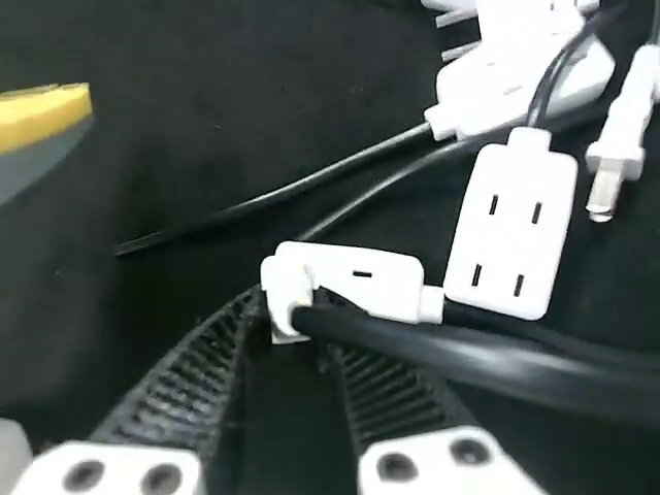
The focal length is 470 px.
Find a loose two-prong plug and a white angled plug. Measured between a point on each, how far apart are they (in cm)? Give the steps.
Loose two-prong plug: pixel (619, 128), depth ~ 14.4 cm
White angled plug: pixel (351, 282), depth ~ 14.7 cm
Gap in the image plane ~ 9.5 cm
Depth gap = 14.7 - 14.4 = 0.3 cm
Total distance = sqrt(gap in the image plane**2 + depth gap**2) = sqrt(9.5**2 + 0.3**2) = 9.5 cm
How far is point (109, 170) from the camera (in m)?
0.22
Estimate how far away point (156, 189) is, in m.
0.21
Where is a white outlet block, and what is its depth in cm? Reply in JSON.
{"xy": [510, 237], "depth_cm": 14.2}
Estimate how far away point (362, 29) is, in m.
0.20
